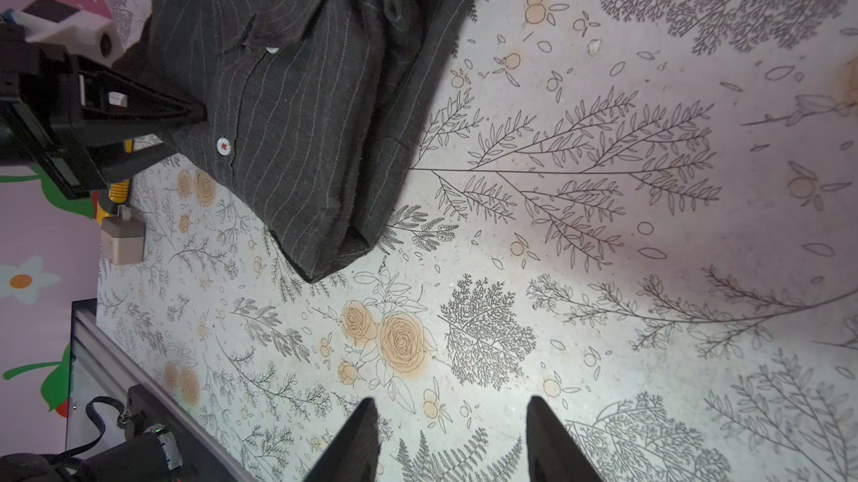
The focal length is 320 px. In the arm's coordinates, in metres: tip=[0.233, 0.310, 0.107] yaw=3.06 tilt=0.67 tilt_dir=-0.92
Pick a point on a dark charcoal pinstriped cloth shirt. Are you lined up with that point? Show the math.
Dark charcoal pinstriped cloth shirt: pixel (310, 52)
Where the gripper would land if lowered straight down: (528, 334)
Gap right in the picture ≈ -0.138 m
Gap up in the picture ≈ 0.166 m
Picture right, in the arm's axes = (cos(yaw), sin(yaw)) = (cos(3.06), sin(3.06)) = (-0.997, 0.082)
Picture up, in the arm's axes = (-sin(yaw), cos(yaw)) = (-0.082, -0.997)
Move = gap right × picture right + gap up × picture up = -0.138 × (-0.997, 0.082) + 0.166 × (-0.082, -0.997) = (0.124, -0.177) m
Target = tip + move = (0.233, 0.310) + (0.124, -0.177) = (0.357, 0.133) m
Length of the move = √(0.124² + (-0.177)²) = 0.216 m
Lined up (within 0.02 m)? 0.216 ≥ 0.02, so no
